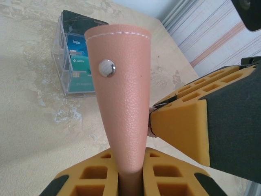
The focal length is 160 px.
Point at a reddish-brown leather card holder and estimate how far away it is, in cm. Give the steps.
Position in the image: (122, 102)
Edge pixels: (117, 24), (117, 169)
Span in the image = 169 - 24 = 145 px
Actual span ≈ 5.8 cm
Depth = focal length × actual span / span in the image = 160 × 5.8 / 145 = 6.4 cm
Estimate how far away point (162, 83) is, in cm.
46.0
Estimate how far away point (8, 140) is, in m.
0.183
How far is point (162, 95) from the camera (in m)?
0.428
